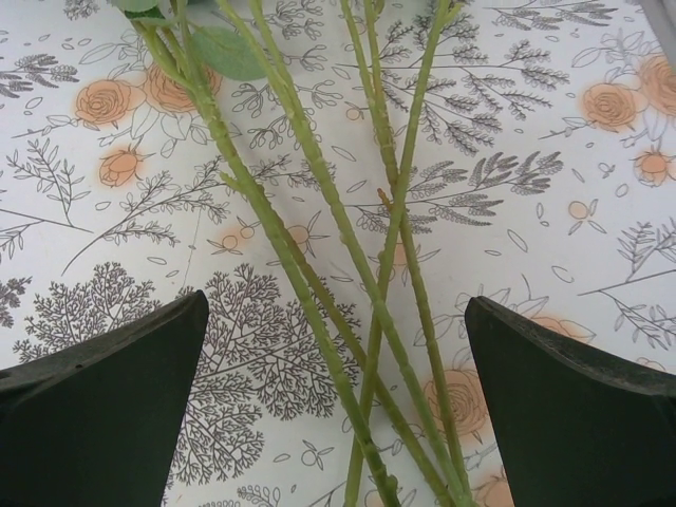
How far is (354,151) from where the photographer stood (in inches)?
8.02

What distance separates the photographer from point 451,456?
0.538 ft

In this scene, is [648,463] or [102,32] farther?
[102,32]

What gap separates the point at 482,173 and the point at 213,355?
150 millimetres

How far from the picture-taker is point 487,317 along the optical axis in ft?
0.43

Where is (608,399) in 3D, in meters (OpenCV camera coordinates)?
(0.046, 0.026, 0.071)

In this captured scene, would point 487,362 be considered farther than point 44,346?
No

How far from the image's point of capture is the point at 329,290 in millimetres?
184

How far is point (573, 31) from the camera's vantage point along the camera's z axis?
229 millimetres

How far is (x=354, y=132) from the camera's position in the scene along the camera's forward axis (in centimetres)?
20.7

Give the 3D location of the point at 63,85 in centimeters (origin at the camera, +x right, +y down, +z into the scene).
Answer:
(-14.2, -8.6, 21.1)

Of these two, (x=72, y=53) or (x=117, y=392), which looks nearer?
(x=117, y=392)

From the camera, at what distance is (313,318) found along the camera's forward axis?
17.8 cm

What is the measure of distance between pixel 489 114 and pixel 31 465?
21.9 centimetres

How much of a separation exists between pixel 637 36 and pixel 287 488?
0.953 ft

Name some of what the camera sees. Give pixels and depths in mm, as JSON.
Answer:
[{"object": "fern-printed tablecloth", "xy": [549, 211], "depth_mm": 197}]

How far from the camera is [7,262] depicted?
0.18 m

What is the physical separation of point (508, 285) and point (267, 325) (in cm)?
10.8
